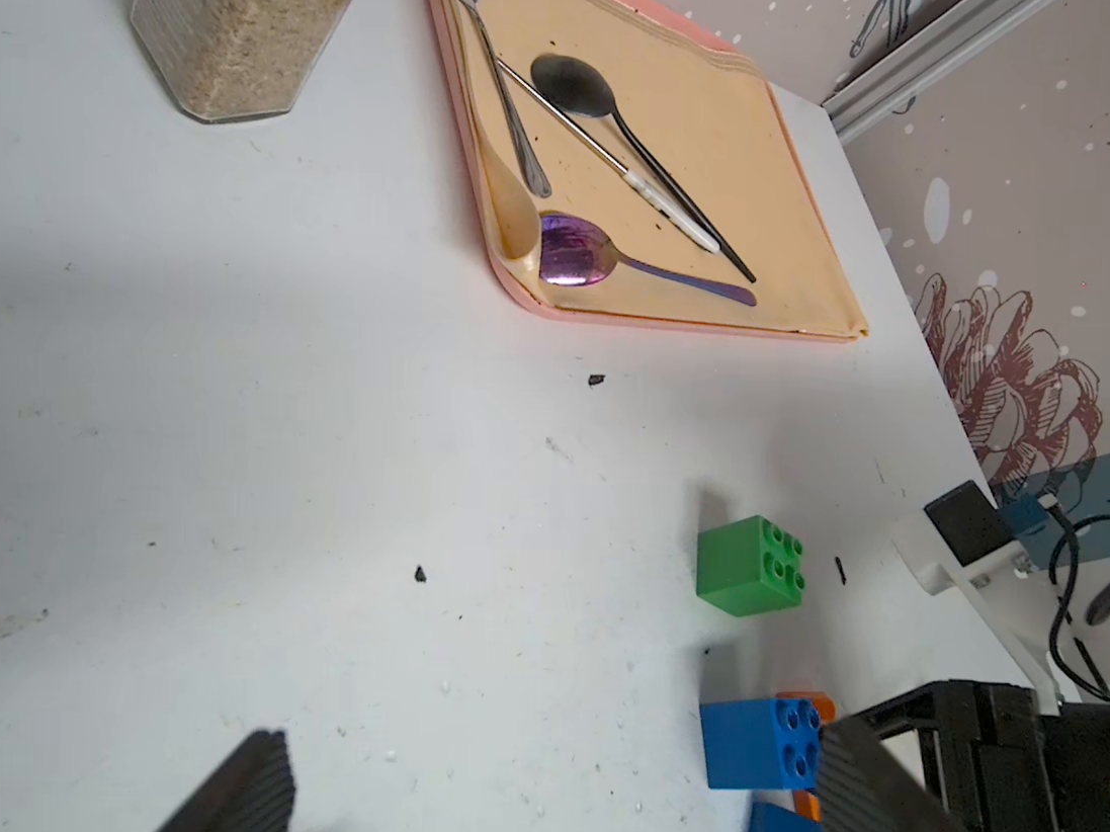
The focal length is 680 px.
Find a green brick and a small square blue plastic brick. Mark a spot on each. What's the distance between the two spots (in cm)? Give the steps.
Green brick: at (750, 579), depth ≈ 31.8 cm
Small square blue plastic brick: at (764, 736), depth ≈ 28.7 cm
Offset in the image plane ≈ 5.3 cm
Depth offset = 31.8 − 28.7 = 3.1 cm
Total distance = √(offset in the image plane² + depth offset²) = √(5.3² + 3.1²) = 6.1 cm
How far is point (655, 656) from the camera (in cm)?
30.6
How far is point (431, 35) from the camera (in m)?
0.367
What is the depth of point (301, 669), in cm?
21.2
